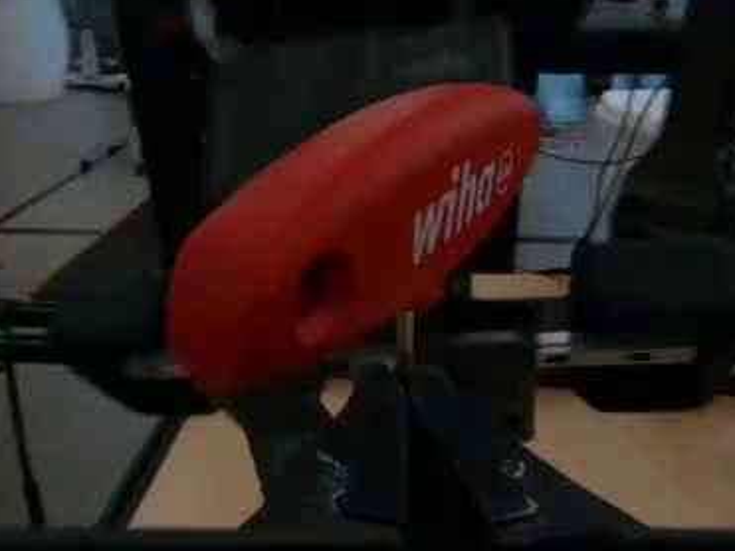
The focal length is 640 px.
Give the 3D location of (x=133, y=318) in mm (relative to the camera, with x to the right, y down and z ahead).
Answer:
(-66, 12, 178)

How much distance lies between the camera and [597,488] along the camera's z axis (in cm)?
40.6

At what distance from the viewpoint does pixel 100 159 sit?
3573 mm

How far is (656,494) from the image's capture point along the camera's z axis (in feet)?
1.31

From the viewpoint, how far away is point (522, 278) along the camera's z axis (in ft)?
2.12

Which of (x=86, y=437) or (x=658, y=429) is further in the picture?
(x=86, y=437)

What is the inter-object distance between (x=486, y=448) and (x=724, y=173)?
0.41 m

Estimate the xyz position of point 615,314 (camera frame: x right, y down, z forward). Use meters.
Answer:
(0.057, 0.009, 0.151)

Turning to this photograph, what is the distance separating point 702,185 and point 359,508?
1.375 feet

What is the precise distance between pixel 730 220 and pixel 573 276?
30.9 cm

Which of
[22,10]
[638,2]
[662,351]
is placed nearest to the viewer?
[662,351]

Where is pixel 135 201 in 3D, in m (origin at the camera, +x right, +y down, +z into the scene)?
(-1.126, -0.359, 3.069)

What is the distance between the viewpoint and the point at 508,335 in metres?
0.16

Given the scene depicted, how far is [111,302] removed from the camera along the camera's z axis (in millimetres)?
185

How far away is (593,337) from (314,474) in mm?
110

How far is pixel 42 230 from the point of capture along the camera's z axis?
280.9cm

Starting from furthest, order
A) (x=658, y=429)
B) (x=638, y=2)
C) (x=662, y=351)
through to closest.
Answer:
(x=638, y=2)
(x=658, y=429)
(x=662, y=351)

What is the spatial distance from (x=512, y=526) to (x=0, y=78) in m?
4.75

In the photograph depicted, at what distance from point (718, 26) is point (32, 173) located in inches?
139.53

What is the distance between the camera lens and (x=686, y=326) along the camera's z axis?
15.0cm

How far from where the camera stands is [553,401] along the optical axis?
48.3 centimetres

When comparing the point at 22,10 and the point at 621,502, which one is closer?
the point at 621,502

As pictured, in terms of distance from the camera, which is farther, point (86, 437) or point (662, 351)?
point (86, 437)
